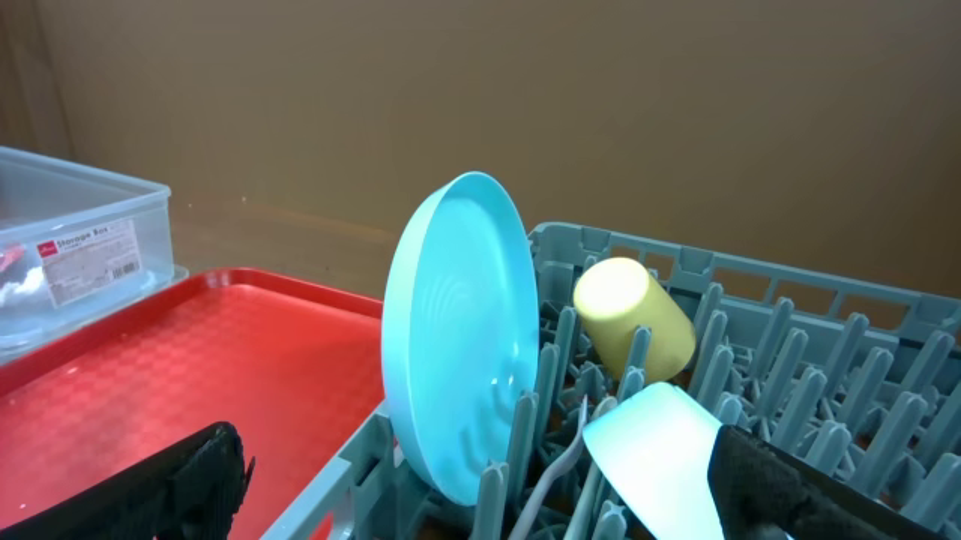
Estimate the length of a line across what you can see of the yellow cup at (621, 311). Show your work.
Real size ≈ 10.1 cm
Opposite edges: (588, 269), (674, 376)
Size in pixels = sqrt((674 - 588)^2 + (376 - 269)^2) = 137 px
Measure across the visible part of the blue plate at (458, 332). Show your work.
Real size ≈ 17.1 cm
Opposite edges: (460, 177), (460, 503)
Size in pixels = 503 - 177 = 326 px
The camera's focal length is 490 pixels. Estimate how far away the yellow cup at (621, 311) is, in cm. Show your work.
Distance from the camera = focal length * real size / size in pixels = 490 * 10.1 / 137 = 36.1 cm
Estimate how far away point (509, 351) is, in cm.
34.7
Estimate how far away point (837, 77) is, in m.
0.46
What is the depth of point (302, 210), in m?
0.75
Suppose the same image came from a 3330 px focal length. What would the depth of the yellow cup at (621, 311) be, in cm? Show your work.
Distance from the camera = focal length * real size / size in pixels = 3330 * 10.1 / 137 = 245.5 cm
